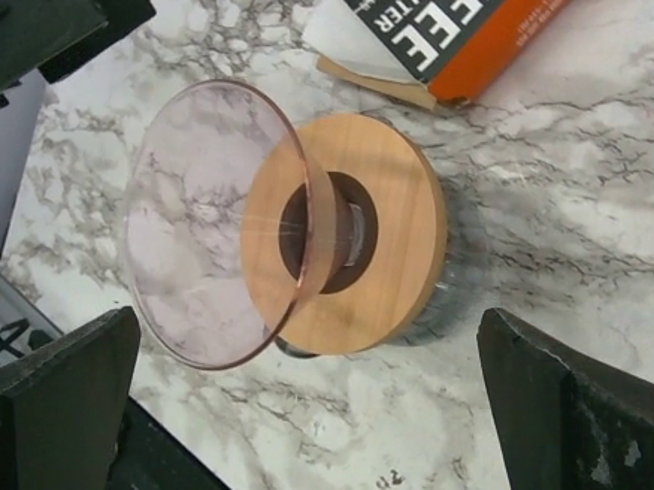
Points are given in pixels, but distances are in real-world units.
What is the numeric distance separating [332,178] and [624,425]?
0.742 ft

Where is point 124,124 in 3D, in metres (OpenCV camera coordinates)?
(-0.205, -0.122, 0.593)

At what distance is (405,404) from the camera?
377 millimetres

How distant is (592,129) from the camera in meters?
0.322

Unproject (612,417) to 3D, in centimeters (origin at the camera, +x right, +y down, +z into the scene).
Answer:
(3.9, 2.4, 7.9)

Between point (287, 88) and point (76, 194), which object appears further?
point (76, 194)

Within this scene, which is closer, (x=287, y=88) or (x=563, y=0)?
(x=563, y=0)

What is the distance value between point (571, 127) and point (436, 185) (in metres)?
0.115

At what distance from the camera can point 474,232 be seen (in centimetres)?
35.1

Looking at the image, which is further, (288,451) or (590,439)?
(288,451)

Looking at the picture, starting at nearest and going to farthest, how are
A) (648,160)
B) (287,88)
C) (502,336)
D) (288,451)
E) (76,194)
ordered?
(502,336) < (648,160) < (288,451) < (287,88) < (76,194)

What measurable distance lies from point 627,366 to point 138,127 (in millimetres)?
476

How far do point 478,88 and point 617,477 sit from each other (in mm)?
299

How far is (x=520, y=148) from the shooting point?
13.59 inches

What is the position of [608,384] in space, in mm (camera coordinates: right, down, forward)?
(44, 22, 92)

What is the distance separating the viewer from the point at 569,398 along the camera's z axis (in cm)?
9.3

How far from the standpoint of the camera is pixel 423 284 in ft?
0.847

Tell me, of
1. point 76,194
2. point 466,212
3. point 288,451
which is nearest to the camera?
point 466,212

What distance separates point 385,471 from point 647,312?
18.9cm

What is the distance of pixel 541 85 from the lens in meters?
0.341

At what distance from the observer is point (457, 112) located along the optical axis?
371 millimetres

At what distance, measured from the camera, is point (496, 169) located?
0.353 meters

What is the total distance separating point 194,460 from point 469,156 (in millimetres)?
337
